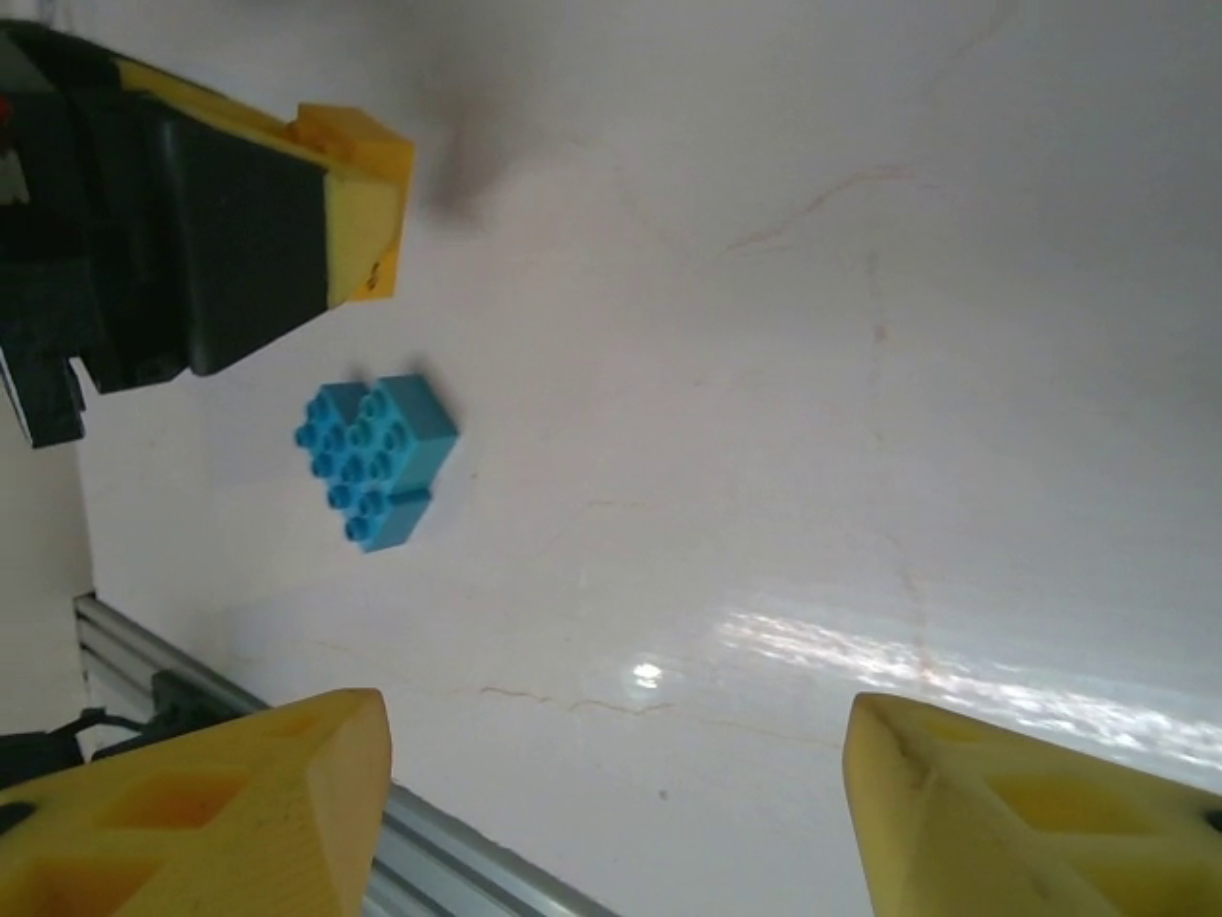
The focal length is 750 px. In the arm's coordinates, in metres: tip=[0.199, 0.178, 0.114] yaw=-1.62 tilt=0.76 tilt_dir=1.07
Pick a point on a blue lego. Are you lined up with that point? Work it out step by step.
Blue lego: at (379, 440)
Going straight down, the gripper lands at: (911, 552)
Offset right in the picture ≈ -0.187 m
Offset up in the picture ≈ 0.011 m
Picture right, in the arm's axes = (cos(yaw), sin(yaw)) = (cos(-1.62), sin(-1.62)) = (-0.049, -0.999)
Picture up, in the arm's axes = (-sin(yaw), cos(yaw)) = (0.999, -0.049)
Move = offset right × picture right + offset up × picture up = -0.187 × (-0.049, -0.999) + 0.011 × (0.999, -0.049) = (0.020, 0.186) m
Goal = tip + move = (0.199, 0.178) + (0.020, 0.186) = (0.219, 0.364) m
Length of the move = √(0.020² + 0.186²) = 0.187 m
Lined up (within 0.02 m)? 0.187 ≥ 0.02, so no
